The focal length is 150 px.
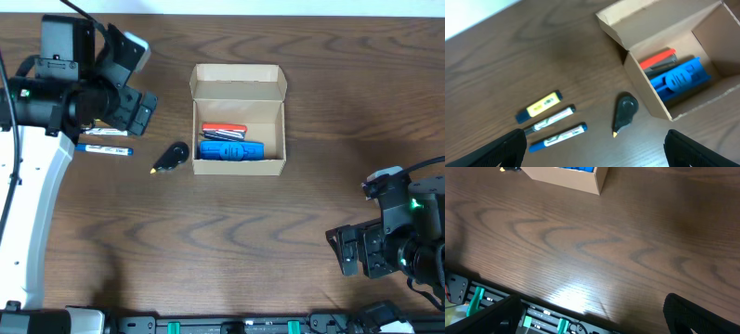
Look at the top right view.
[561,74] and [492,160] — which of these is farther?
[561,74]

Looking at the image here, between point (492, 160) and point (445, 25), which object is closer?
point (492, 160)

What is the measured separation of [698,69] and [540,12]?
0.41 meters

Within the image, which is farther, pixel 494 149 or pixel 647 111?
pixel 647 111

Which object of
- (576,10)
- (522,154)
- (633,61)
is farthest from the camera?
(576,10)

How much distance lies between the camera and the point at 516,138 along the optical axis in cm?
8.7

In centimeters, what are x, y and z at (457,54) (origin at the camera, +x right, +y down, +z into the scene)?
(-36.2, -7.6, 40.3)

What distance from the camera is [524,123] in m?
0.36

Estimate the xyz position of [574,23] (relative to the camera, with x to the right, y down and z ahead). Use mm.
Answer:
(-47, -156, 389)

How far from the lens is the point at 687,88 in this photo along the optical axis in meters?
0.32

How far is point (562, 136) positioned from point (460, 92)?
29.2 cm

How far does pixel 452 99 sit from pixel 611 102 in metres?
0.40

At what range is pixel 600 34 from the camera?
37.8cm

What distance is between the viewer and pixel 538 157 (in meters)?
0.34

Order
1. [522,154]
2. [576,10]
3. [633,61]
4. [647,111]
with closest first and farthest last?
[522,154], [633,61], [647,111], [576,10]

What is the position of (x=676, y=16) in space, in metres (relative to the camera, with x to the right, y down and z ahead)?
(0.159, -0.125, 0.280)

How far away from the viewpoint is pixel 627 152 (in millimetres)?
329

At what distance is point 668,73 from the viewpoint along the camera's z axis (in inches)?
12.75

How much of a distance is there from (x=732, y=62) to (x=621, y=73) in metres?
0.22

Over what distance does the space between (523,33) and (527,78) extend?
0.12 metres

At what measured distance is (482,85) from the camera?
0.38m

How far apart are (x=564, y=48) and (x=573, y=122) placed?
183 millimetres

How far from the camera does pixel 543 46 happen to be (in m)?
0.39
